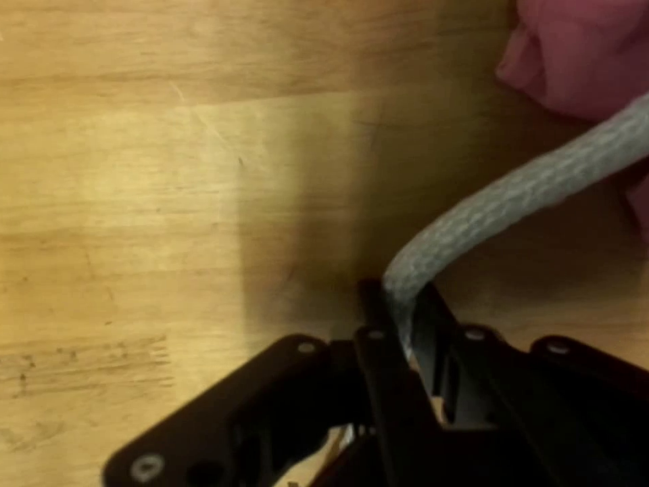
| est. distance the point at (166, 156) to the pink-red cloth at (623, 55) | 13.2 cm. |
| farther from lens, the pink-red cloth at (623, 55) or the point at (166, 156) | The point at (166, 156). |
| depth of the point at (107, 393) | 18.7 cm. |
| sensor-to-point at (84, 269) distance | 17.1 cm. |
| the point at (148, 82) depth estimate | 15.0 cm. |
| range to the point at (156, 36) | 14.6 cm. |
| the point at (459, 247) camera distance | 14.9 cm. |
